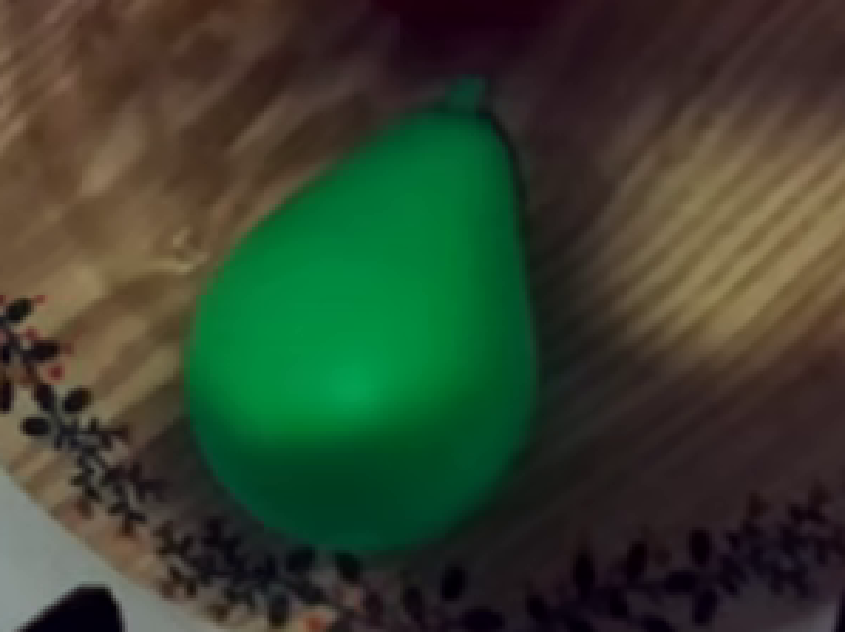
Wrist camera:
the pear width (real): 0.06 m
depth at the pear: 0.18 m
